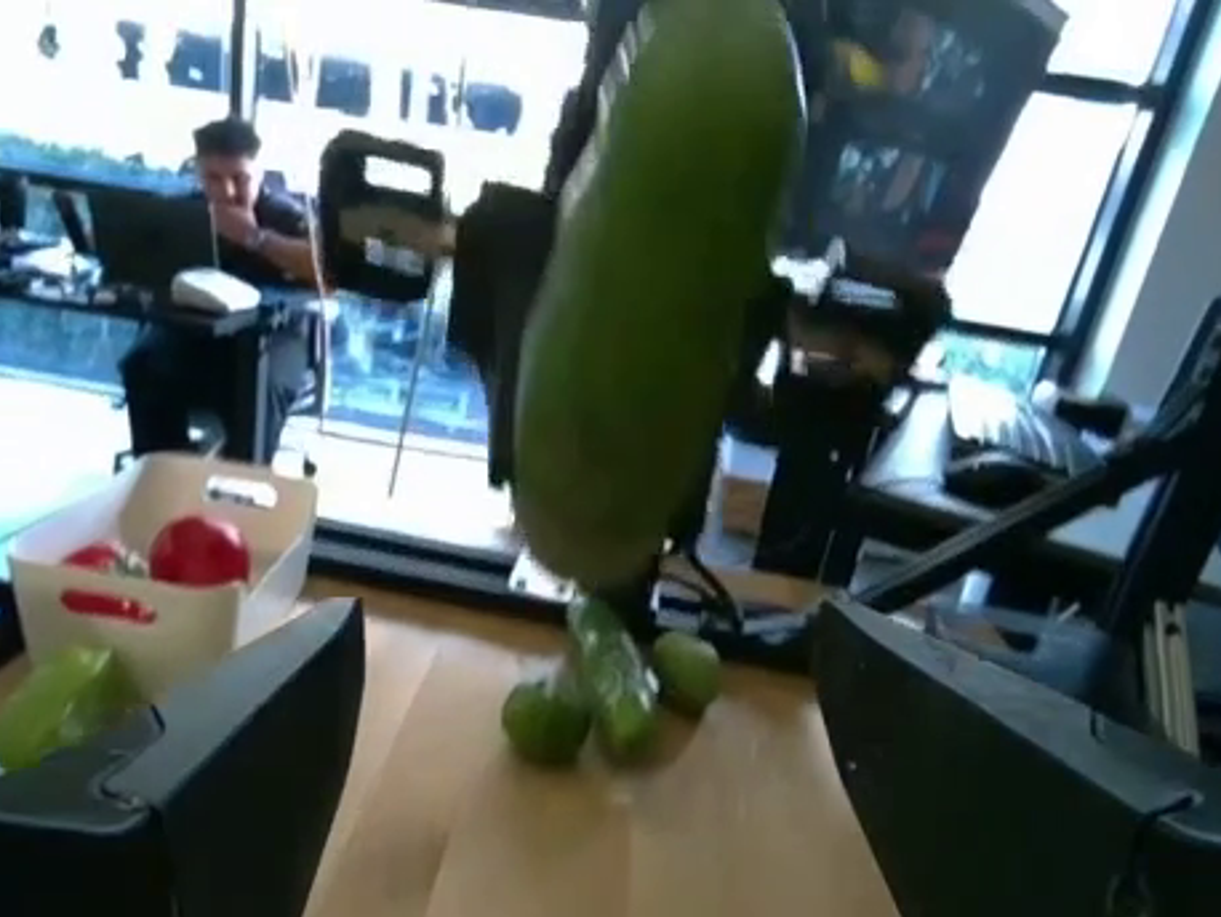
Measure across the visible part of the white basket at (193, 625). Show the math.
True span ≈ 22.0 cm
Edge pixels: (30, 653), (308, 480)
Apparent span = √((308 − 30)² + (653 − 480)²) = 327 px
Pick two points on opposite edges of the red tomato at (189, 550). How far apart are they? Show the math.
True span ≈ 6.2 cm
Edge pixels: (150, 550), (246, 550)
Apparent span = 246 − 150 = 96 px
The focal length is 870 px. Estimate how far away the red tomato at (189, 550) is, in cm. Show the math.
Depth = focal length × true span / apparent span = 870 × 6.2 / 96 = 56.2 cm
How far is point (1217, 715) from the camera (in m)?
0.644
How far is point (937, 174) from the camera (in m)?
1.123
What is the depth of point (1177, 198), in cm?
261.3
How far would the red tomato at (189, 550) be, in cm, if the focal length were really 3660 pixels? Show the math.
Depth = focal length × true span / apparent span = 3660 × 6.2 / 96 = 236.4 cm
